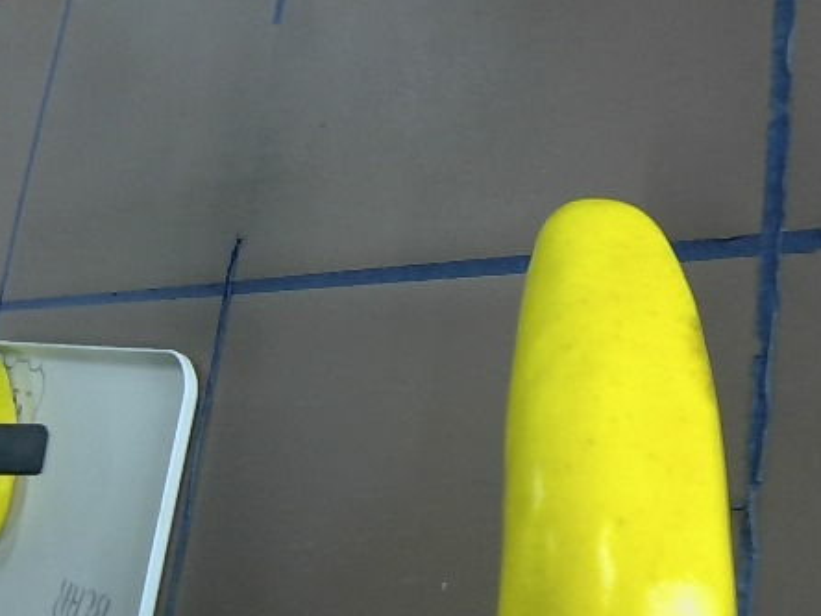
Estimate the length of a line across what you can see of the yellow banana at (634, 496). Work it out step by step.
Physical size ≈ 3.6 cm
Edges: (505, 496), (727, 496)
Apparent size = 727 − 505 = 222 px
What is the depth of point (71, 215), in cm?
80.2
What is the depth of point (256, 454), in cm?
55.5
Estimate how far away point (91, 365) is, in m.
0.712
